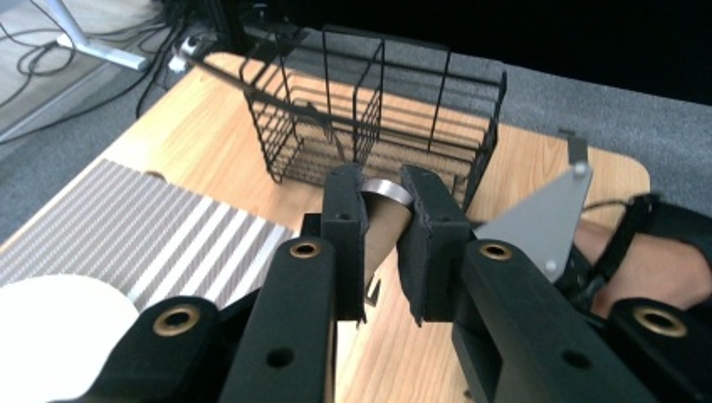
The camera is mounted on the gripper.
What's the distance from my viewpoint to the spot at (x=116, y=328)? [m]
around 0.29 metres
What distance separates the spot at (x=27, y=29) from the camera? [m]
around 1.79 metres
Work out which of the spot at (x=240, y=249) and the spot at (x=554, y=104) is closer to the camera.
the spot at (x=240, y=249)
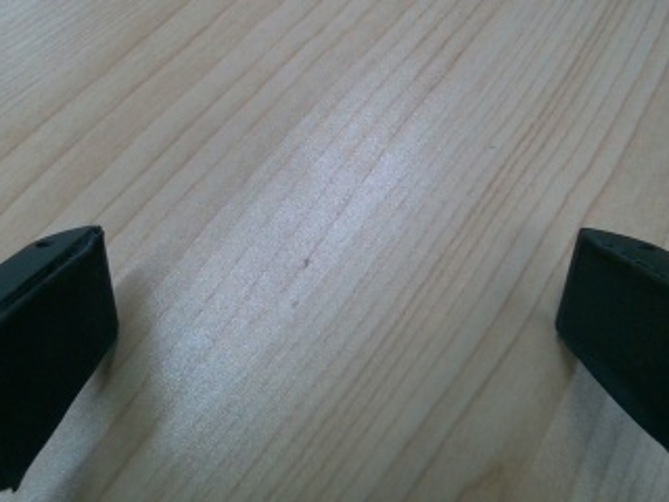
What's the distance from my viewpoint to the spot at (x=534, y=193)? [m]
around 0.11 metres
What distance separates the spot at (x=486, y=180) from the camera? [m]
around 0.11 metres
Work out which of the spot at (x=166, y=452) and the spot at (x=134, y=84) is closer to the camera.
the spot at (x=166, y=452)
